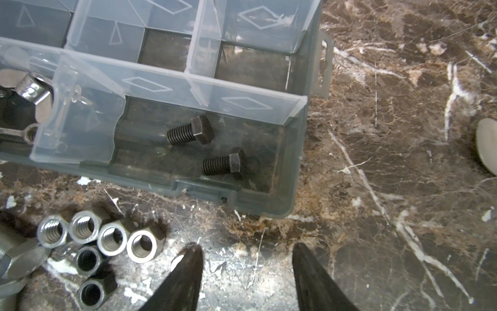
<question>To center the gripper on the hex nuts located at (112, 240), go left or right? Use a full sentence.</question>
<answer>To grasp the hex nuts located at (112, 240), the jaws have to slide left.</answer>
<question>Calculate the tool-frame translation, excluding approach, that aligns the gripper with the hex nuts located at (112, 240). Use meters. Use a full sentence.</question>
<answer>In the tool frame, pointing the fingers straight at the hex nuts located at (112, 240) calls for a shift of 0.111 m to the left and 0.037 m down.</answer>
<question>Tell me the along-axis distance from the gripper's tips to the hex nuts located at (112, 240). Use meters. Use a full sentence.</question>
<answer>The approach-axis offset between the TCP and the hex nuts located at (112, 240) is 0.039 m.</answer>
